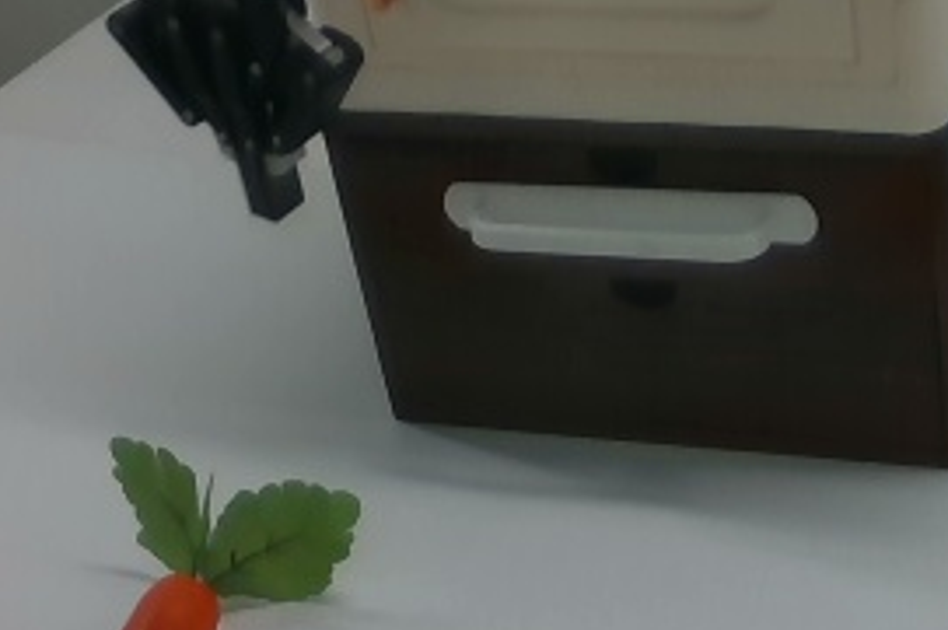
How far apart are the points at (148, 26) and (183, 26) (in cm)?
4.4
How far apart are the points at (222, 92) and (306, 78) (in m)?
0.060
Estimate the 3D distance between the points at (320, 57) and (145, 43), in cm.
10.2
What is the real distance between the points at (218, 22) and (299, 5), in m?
0.034
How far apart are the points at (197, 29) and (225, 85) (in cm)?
2.6
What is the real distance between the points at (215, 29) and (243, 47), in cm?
1.4
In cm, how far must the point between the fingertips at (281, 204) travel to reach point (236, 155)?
3.4
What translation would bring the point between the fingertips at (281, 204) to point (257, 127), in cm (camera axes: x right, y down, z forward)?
-0.2, -3.1, -4.5
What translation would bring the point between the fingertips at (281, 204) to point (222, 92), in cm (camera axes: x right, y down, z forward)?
-1.8, -4.6, -4.2
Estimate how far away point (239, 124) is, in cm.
93.0
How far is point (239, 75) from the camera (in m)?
0.892
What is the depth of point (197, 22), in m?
0.896
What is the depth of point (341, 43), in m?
0.879
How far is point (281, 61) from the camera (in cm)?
89.6
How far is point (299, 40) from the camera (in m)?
0.877
